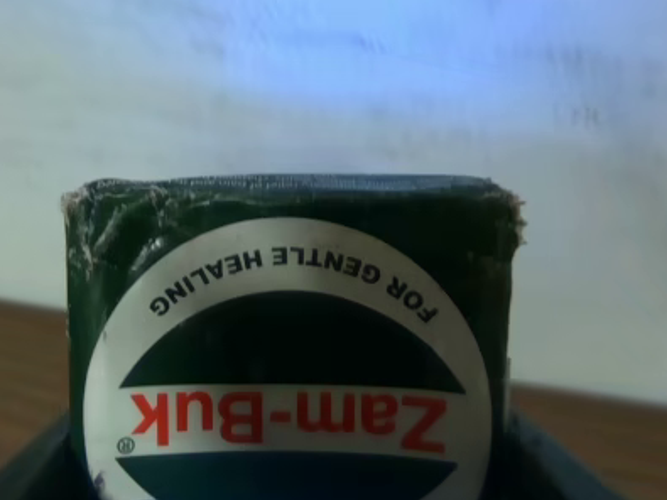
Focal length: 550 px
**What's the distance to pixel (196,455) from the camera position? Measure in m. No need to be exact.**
About 0.06 meters

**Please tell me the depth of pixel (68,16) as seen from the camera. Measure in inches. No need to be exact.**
About 6 inches

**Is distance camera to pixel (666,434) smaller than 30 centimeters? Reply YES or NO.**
YES

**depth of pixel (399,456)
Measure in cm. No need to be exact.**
About 7 centimeters

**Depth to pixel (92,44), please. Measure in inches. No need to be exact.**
About 7 inches

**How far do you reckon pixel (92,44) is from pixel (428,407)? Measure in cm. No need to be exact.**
About 16 centimeters

